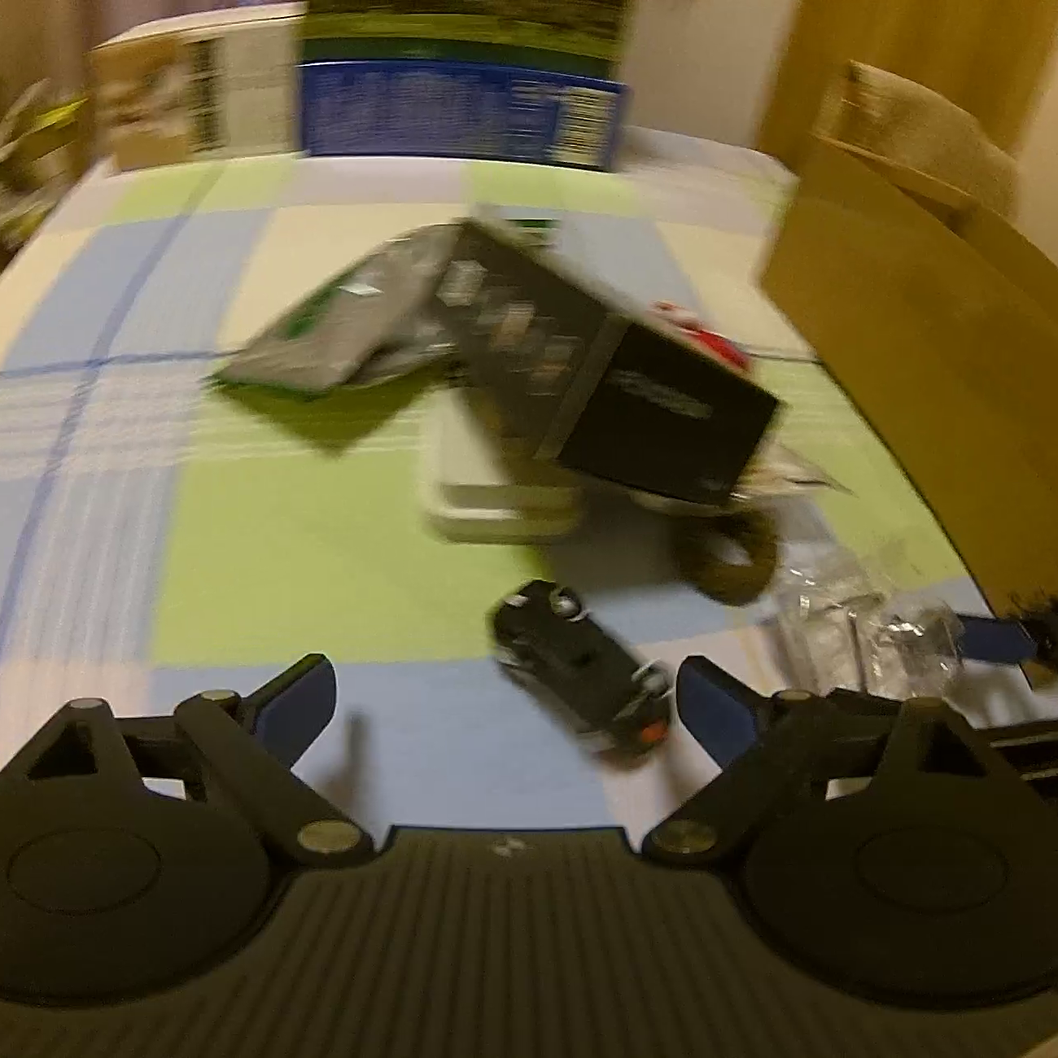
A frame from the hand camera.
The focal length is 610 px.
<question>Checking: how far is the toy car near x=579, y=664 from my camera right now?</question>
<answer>18.4 centimeters from the camera.</answer>
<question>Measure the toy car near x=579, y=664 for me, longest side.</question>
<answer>Looks like 6.9 centimeters.</answer>
